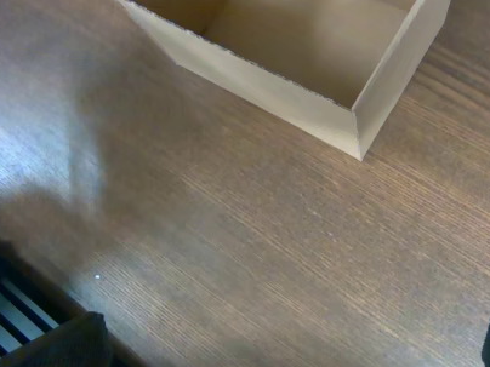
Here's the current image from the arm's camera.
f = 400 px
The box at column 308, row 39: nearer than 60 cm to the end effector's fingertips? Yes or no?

yes

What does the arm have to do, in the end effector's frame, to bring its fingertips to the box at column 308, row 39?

0.7 cm to the right, 4.7 cm up and 29.0 cm forward

